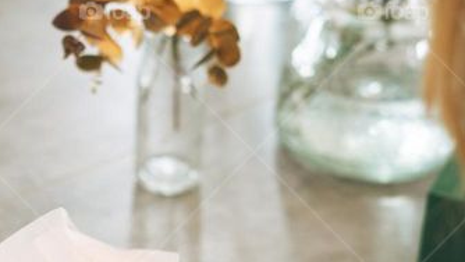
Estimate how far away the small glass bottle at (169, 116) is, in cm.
150.2
